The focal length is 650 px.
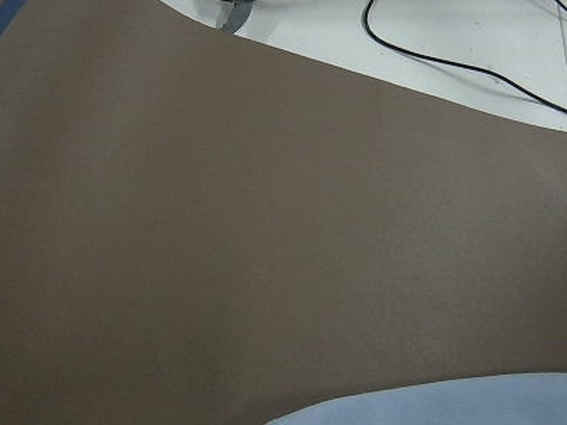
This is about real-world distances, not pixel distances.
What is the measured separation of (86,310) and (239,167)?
3.83 inches

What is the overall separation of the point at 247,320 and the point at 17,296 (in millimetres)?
88

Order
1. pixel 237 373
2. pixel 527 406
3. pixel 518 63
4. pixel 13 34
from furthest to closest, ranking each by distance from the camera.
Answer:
pixel 518 63, pixel 13 34, pixel 527 406, pixel 237 373

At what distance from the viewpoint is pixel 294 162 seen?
0.320m

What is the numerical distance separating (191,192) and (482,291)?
0.464 ft

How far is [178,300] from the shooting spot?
26.5 centimetres

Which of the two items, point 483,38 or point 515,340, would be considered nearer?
point 515,340

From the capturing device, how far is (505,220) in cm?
33.1

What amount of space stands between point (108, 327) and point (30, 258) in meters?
0.042

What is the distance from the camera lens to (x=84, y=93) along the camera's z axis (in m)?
0.312

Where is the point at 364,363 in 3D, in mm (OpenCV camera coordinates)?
(33, 62, 270)

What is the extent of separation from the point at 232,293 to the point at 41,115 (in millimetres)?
122

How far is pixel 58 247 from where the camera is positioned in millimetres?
266

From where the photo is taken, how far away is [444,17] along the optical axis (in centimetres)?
60.2

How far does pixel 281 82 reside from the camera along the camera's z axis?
348mm

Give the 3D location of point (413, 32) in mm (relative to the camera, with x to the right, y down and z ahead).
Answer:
(117, -162, 577)

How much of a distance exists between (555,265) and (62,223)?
9.13 inches

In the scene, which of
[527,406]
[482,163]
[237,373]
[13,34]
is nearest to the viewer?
[237,373]

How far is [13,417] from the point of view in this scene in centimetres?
22.8

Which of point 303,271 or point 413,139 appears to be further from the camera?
point 413,139

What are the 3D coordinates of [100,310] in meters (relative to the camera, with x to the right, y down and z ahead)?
(-0.070, 0.038, 0.256)

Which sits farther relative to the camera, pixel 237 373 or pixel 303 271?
pixel 303 271

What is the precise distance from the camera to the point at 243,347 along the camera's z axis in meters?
0.262
